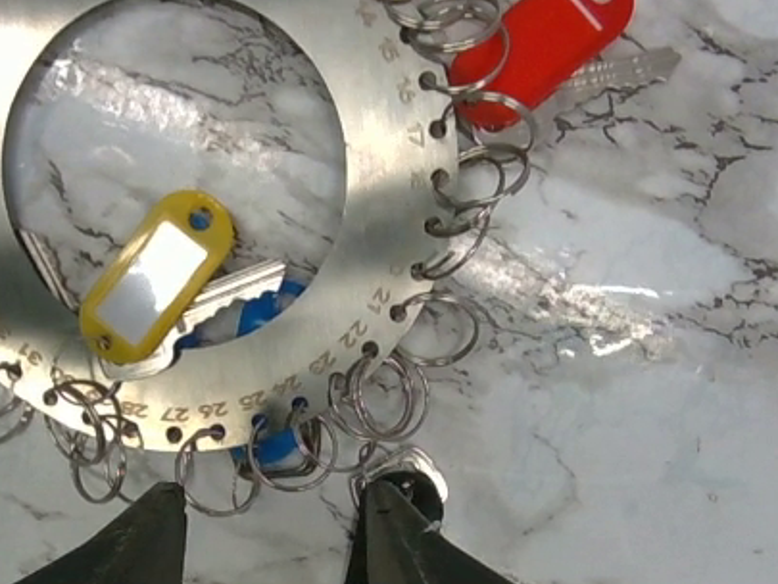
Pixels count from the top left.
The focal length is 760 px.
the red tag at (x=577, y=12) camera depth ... 7.0 in
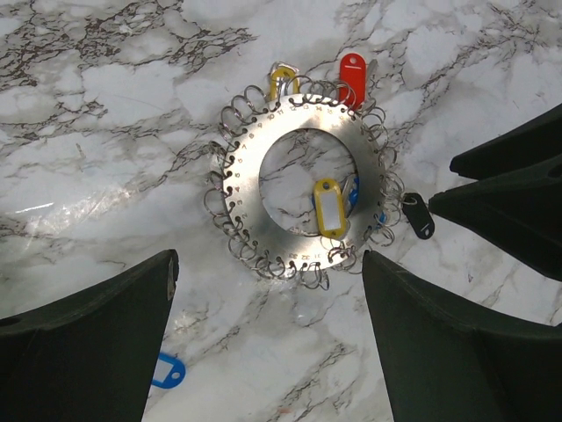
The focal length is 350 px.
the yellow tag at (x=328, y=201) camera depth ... 10.9 in
